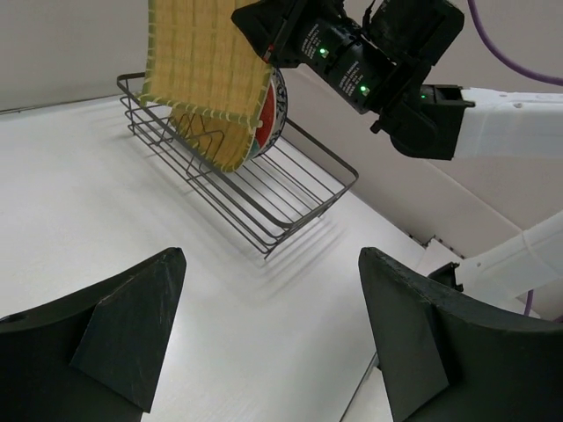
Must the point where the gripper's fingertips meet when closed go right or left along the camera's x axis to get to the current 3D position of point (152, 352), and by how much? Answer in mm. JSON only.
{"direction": "left", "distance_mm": 38}

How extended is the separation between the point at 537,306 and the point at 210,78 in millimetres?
790

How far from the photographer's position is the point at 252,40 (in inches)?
15.30

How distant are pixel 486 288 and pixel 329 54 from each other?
339mm

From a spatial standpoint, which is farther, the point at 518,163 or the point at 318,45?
the point at 518,163

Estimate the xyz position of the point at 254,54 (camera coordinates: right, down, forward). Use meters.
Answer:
(-0.035, -0.195, 0.414)

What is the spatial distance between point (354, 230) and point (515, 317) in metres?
0.649

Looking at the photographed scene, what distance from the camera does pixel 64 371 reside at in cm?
6.9

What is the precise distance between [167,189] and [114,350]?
539 millimetres

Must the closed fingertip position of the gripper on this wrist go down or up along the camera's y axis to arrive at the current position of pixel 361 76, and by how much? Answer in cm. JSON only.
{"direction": "up", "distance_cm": 15.0}

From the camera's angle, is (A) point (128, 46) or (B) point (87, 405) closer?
(B) point (87, 405)

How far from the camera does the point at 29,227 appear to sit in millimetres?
457

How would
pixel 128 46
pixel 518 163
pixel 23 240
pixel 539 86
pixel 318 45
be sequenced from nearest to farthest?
pixel 318 45, pixel 23 240, pixel 539 86, pixel 518 163, pixel 128 46

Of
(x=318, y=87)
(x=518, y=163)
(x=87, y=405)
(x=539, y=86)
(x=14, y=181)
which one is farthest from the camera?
(x=318, y=87)

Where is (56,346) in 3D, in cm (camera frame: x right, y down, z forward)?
(-4.5, 2.6, 6.7)

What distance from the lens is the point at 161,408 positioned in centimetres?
37.1

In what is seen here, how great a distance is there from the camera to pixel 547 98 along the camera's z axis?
316 mm

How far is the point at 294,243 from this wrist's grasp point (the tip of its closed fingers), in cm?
47.4

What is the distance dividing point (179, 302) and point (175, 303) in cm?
35.0

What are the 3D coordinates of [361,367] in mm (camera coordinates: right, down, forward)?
(113, 221, 498)

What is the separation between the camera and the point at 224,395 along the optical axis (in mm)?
404

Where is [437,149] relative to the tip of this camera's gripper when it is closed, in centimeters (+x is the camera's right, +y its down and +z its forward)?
(15.7, -8.3, 18.8)

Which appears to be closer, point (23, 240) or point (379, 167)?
point (23, 240)

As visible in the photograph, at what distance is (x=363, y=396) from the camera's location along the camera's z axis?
1.527 feet

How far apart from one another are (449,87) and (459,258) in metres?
0.540

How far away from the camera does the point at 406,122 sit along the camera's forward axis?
0.328 metres

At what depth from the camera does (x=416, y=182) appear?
30.42 inches
